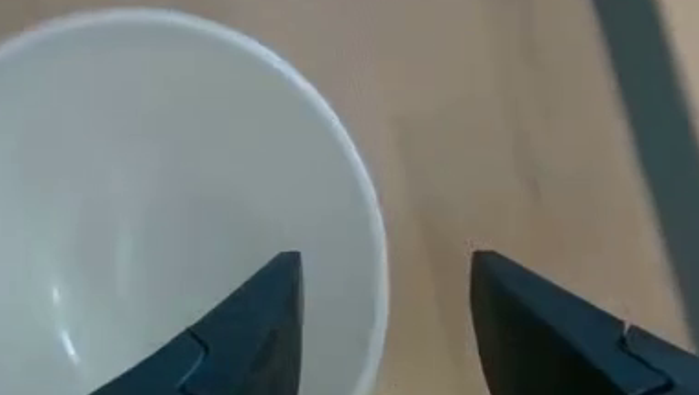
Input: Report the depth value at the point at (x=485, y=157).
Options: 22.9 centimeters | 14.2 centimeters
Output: 22.9 centimeters
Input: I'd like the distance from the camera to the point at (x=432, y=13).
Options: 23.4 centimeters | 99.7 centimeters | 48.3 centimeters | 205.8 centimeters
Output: 23.4 centimeters
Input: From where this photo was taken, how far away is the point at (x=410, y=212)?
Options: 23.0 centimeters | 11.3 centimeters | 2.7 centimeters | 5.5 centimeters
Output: 23.0 centimeters
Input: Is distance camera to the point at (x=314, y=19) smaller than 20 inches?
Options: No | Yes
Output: Yes
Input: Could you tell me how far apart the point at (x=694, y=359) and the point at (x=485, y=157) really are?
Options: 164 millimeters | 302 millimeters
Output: 164 millimeters
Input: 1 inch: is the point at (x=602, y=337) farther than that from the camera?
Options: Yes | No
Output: Yes
